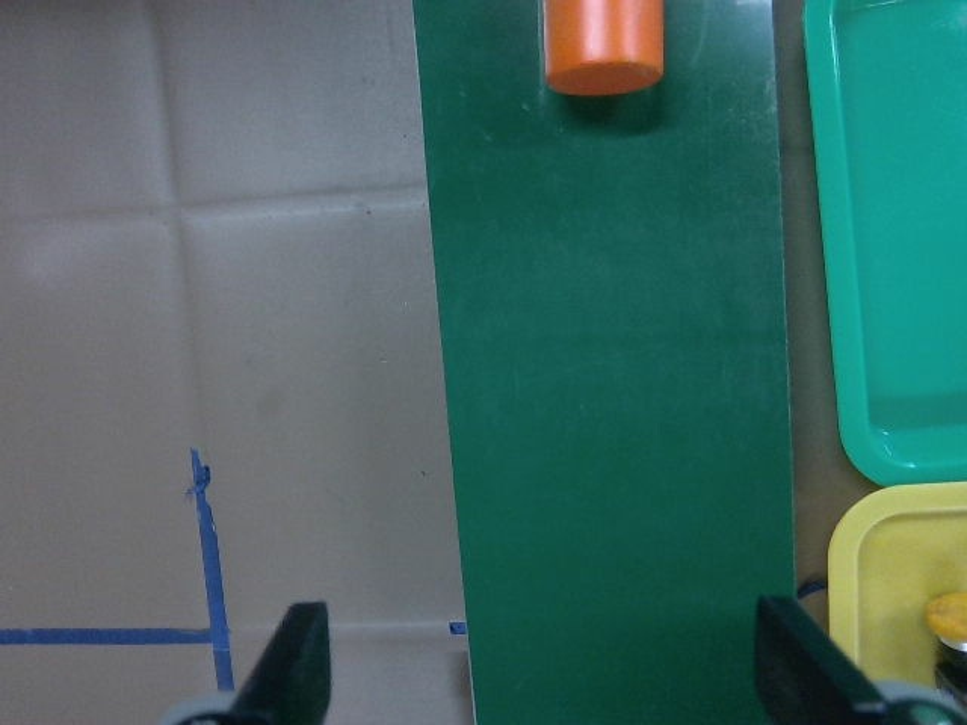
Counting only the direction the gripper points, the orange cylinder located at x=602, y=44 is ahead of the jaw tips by 0.115 m.
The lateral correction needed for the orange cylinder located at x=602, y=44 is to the right.
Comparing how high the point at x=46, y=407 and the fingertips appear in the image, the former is higher.
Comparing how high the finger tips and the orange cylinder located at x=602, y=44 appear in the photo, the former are lower.
